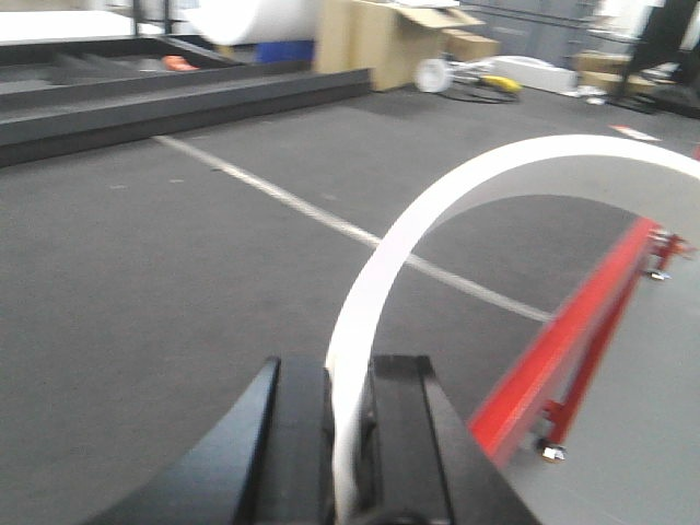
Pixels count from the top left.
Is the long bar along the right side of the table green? No, it's red.
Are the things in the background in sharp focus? No, the things in the background look rather soft and blurry.
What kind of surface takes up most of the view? A flat, dark grey surface
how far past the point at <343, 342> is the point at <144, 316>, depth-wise 49.9 cm
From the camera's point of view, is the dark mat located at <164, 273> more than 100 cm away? no
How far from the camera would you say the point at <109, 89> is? 134.7 cm
